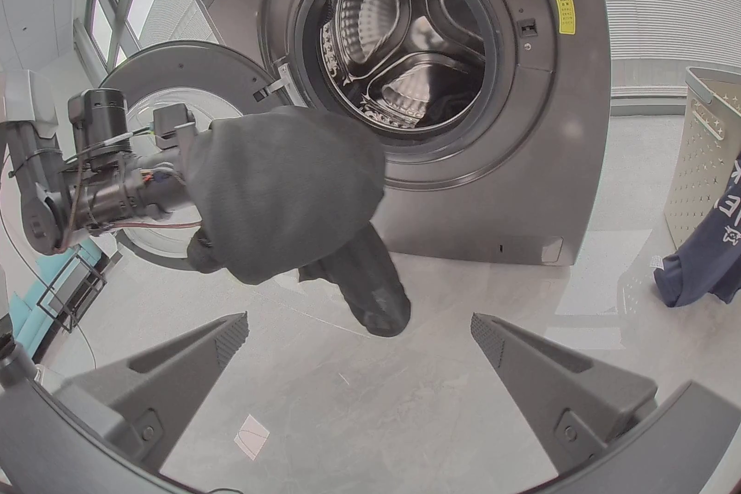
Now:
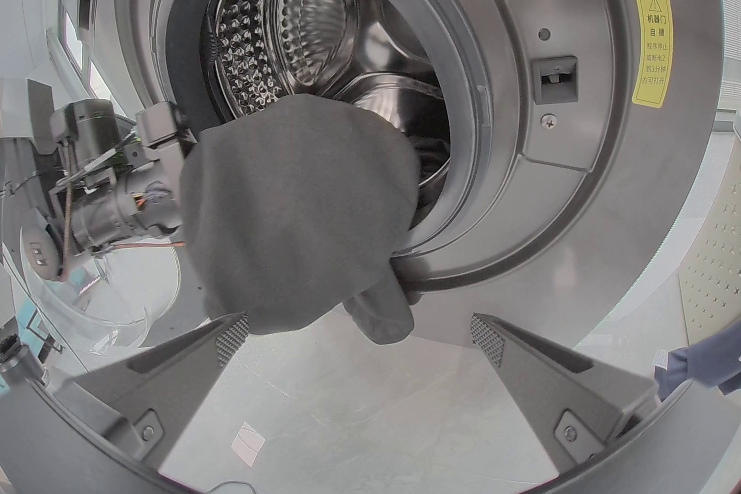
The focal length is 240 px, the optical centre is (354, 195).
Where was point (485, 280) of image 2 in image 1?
[508, 159]
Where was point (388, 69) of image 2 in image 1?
[428, 49]
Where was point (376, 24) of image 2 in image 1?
[422, 18]
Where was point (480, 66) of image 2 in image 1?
[496, 23]
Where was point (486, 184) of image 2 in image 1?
[503, 82]
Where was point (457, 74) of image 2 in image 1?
[487, 26]
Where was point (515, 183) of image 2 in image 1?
[517, 80]
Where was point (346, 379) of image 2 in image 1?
hidden
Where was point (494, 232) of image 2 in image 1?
[510, 116]
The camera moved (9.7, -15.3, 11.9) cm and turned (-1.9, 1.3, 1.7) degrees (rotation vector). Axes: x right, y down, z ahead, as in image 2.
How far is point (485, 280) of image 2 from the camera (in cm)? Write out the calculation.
Same point in image 1: (508, 159)
Lens distortion: too large to triangulate
Depth ≈ 20.4 cm
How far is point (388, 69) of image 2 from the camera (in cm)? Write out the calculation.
Same point in image 1: (428, 49)
Lens distortion: too large to triangulate
Depth ≈ 38.5 cm
